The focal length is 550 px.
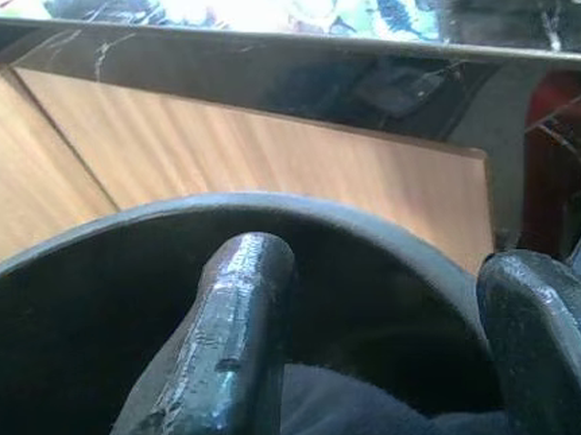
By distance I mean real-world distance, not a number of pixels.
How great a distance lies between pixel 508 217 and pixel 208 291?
1.561ft

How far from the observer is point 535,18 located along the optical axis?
389 mm

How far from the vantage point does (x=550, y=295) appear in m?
0.073

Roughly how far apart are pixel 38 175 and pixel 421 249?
3.986 ft

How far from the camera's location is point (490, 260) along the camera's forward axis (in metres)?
0.093

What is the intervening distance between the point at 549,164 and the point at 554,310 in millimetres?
400

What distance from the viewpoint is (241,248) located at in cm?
9.1

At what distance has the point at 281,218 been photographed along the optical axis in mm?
208

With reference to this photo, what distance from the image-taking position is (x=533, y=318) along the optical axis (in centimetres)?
7.4

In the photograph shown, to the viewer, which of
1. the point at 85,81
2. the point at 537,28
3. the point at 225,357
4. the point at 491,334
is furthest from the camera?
the point at 85,81

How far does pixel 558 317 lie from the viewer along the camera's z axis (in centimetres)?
6.9

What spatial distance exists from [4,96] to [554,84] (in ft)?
3.571

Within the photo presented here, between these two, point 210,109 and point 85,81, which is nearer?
point 210,109

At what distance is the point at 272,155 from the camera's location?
715 millimetres

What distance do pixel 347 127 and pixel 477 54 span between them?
19.3cm

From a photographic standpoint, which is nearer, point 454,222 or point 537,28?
point 537,28

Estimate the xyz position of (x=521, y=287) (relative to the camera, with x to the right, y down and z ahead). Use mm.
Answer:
(34, 10, 79)

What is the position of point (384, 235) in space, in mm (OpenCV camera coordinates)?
(32, 6, 187)

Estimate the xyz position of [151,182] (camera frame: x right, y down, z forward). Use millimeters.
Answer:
(-262, -67, 1068)

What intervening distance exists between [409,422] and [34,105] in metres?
1.247

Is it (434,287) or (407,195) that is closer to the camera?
(434,287)

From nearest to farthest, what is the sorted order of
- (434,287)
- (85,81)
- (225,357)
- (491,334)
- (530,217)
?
(225,357) → (491,334) → (434,287) → (530,217) → (85,81)

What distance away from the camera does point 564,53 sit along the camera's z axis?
35.1 centimetres
